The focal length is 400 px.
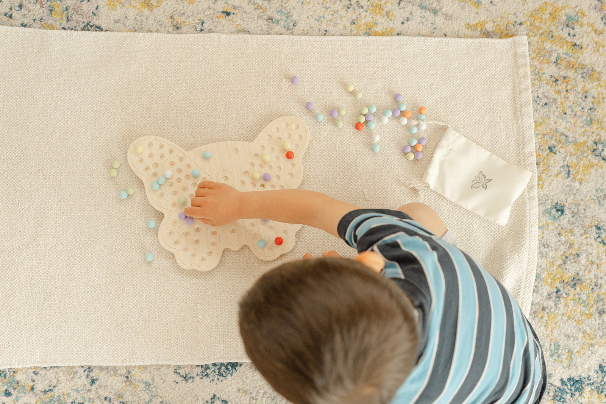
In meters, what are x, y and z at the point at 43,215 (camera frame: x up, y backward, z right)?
(-0.03, -0.77, -0.50)

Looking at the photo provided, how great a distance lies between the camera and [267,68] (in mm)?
817

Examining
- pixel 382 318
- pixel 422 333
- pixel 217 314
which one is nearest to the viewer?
pixel 382 318

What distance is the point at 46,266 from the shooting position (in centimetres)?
76

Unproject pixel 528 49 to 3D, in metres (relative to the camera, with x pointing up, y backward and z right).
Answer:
(0.33, -0.86, 0.49)

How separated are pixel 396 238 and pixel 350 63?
1.49 ft

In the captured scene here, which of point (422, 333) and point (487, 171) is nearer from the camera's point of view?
point (422, 333)

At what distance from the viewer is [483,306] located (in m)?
0.52

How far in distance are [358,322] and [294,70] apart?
586 mm

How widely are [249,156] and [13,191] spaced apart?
1.52ft

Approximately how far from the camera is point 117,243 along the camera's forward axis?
77 cm

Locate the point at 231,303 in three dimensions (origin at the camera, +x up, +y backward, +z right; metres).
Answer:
(-0.20, -0.77, -0.14)

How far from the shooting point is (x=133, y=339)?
0.77 metres

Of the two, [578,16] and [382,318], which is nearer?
[382,318]

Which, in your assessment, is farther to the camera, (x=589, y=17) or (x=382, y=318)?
(x=589, y=17)

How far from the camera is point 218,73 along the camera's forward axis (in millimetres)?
808

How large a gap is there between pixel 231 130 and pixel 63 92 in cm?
34

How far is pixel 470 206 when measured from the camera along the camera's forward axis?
0.80 meters

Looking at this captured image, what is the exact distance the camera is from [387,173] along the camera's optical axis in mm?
812

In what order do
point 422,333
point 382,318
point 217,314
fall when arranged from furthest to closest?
point 217,314, point 422,333, point 382,318

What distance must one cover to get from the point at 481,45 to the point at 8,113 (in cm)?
98

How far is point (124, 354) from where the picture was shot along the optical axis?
767 millimetres

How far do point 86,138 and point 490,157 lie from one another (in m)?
0.82
